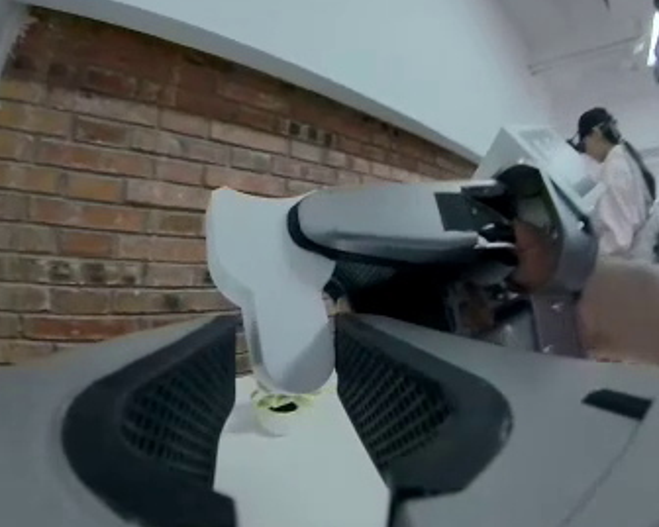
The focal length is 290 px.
Between the tape measure at (279, 404) and point (446, 47), the greater distance from the camera belongs to point (446, 47).
The distance from the camera to point (499, 102) is 64 in.
In this image, the depth of point (24, 30) is roughly 10 in.
The camera sees point (57, 126) at a depth of 15 in.
